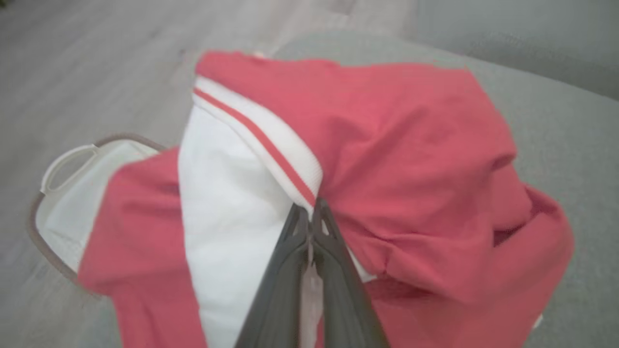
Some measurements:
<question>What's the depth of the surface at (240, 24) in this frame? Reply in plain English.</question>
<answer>It's roughly 83.2 cm from the lens.</answer>
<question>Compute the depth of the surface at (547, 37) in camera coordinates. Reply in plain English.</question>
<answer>33.3 cm or so.</answer>
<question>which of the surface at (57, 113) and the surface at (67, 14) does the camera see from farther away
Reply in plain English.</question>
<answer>That would be the surface at (67, 14).</answer>
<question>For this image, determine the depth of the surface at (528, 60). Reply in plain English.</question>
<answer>I'd estimate 35.2 cm.</answer>
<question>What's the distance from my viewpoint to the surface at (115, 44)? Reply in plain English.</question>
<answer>76.3 cm or so.</answer>
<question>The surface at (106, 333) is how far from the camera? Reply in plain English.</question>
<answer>Around 13.3 cm.</answer>
